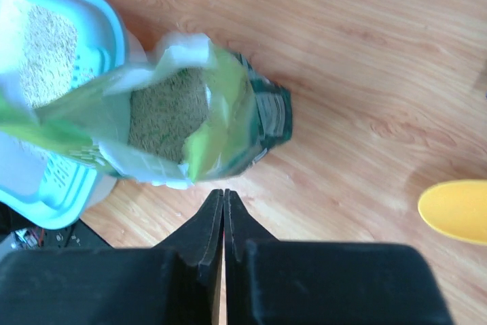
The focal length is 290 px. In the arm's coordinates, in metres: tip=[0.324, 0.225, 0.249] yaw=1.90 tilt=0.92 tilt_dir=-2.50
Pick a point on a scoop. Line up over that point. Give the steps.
Scoop: pixel (464, 207)
Where the gripper would land: (291, 171)
Offset right in the picture ≈ 0.166 m
Offset up in the picture ≈ -0.029 m
Picture right, in the arm's axes = (cos(yaw), sin(yaw)) = (cos(1.90), sin(1.90)) = (-0.323, 0.946)
Picture up, in the arm's axes = (-sin(yaw), cos(yaw)) = (-0.946, -0.323)
Move = offset right · picture right + offset up · picture up = 0.166 · (-0.323, 0.946) + (-0.029) · (-0.946, -0.323) = (-0.026, 0.166) m
Goal = tip + move = (0.324, 0.225) + (-0.026, 0.166) = (0.298, 0.391) m
Distance to move = √((-0.026)² + 0.166²) = 0.168 m
Lined up before moving (within 0.02 m)? 0.168 ≥ 0.02, so no
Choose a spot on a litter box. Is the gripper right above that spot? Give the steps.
Litter box: pixel (47, 186)
Where the gripper would land: (291, 171)
Offset right in the picture ≈ -0.310 m
Offset up in the picture ≈ -0.019 m
Picture right, in the arm's axes = (cos(yaw), sin(yaw)) = (cos(1.90), sin(1.90)) = (-0.323, 0.946)
Picture up, in the arm's axes = (-sin(yaw), cos(yaw)) = (-0.946, -0.323)
Move = offset right · picture right + offset up · picture up = -0.310 · (-0.323, 0.946) + (-0.019) · (-0.946, -0.323) = (0.118, -0.287) m
Goal = tip + move = (0.324, 0.225) + (0.118, -0.287) = (0.442, -0.062) m
Distance to move = √(0.118² + (-0.287)²) = 0.310 m
Lined up (within 0.02 m)? 0.310 ≥ 0.02, so no
